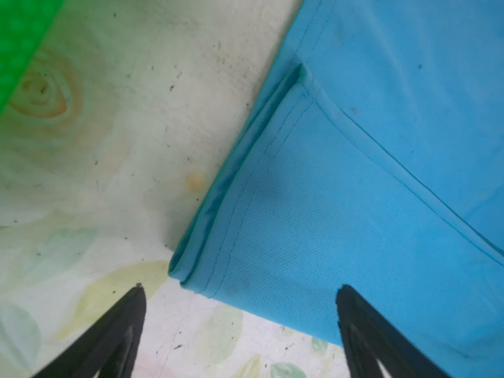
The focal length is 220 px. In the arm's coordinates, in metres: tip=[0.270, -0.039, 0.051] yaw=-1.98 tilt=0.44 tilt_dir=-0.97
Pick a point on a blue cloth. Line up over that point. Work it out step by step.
Blue cloth: at (388, 184)
Where the gripper would land: (225, 262)
Gap right in the picture ≈ 0.114 m
Gap up in the picture ≈ 0.039 m
Picture right, in the arm's axes = (cos(yaw), sin(yaw)) = (cos(-1.98), sin(-1.98)) = (-0.398, -0.917)
Picture up, in the arm's axes = (-sin(yaw), cos(yaw)) = (0.917, -0.398)
Move = gap right × picture right + gap up × picture up = 0.114 × (-0.398, -0.917) + 0.039 × (0.917, -0.398) = (-0.010, -0.120) m
Target = tip + move = (0.270, -0.039) + (-0.010, -0.120) = (0.260, -0.159) m
Length of the move = √((-0.010)² + (-0.120)²) = 0.120 m
Lined up before the move (within 0.02 m)? 0.120 ≥ 0.02, so no
